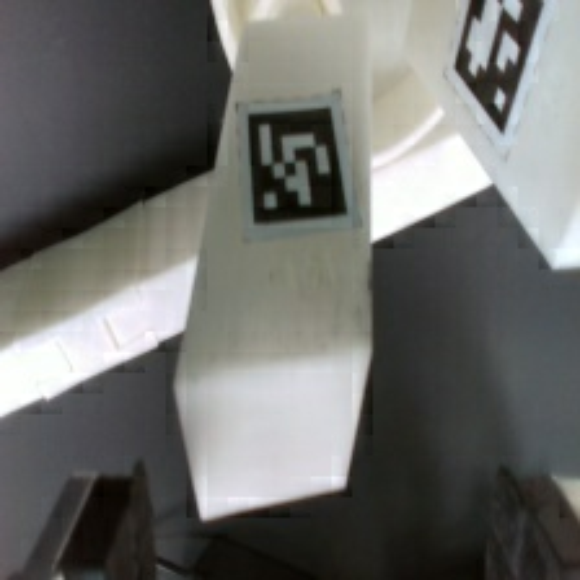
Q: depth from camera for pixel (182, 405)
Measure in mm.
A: 76 mm.
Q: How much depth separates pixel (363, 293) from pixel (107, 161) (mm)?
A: 94 mm.
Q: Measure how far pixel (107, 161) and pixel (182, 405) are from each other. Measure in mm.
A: 121 mm.
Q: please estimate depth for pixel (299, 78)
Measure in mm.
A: 103 mm.
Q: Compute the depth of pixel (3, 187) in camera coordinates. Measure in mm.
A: 170 mm.
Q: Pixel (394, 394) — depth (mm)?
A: 273 mm.
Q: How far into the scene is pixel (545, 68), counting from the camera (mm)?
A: 95 mm.
